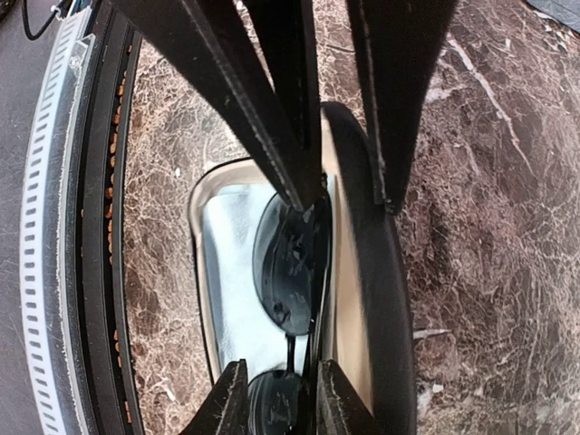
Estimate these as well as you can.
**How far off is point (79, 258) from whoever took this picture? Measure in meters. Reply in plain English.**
It's about 0.184 meters away.

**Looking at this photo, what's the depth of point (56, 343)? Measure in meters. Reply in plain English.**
0.177 meters, roughly.

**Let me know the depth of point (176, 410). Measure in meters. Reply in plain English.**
Around 0.155 meters.

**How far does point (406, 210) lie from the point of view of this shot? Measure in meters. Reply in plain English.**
0.144 meters.

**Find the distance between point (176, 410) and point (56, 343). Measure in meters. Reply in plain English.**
Approximately 0.109 meters.

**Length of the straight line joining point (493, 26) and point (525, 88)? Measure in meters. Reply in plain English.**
Roughly 0.049 meters.

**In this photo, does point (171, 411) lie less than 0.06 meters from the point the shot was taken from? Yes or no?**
No.

